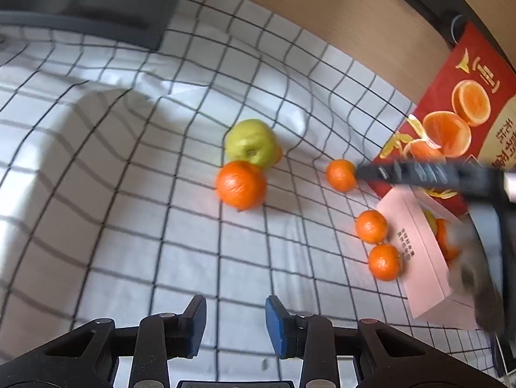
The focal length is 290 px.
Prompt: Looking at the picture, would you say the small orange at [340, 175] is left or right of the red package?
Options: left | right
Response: left

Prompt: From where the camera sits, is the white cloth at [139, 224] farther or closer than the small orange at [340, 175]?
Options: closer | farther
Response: closer

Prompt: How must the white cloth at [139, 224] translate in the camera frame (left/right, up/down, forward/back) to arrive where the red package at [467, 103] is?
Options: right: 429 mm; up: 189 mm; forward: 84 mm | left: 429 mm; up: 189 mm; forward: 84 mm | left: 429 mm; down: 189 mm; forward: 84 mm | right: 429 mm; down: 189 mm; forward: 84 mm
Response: right: 429 mm; up: 189 mm; forward: 84 mm

